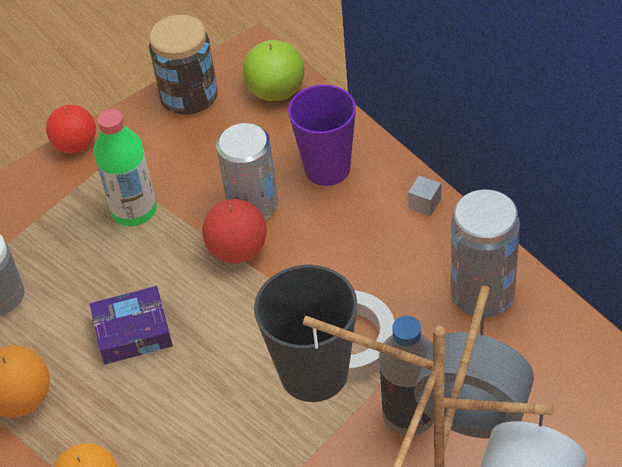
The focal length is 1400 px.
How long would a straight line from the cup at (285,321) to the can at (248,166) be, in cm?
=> 48 cm
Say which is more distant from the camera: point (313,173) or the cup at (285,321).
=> point (313,173)
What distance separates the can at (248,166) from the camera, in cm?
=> 169 cm
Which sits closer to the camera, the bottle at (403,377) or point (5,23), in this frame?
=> the bottle at (403,377)
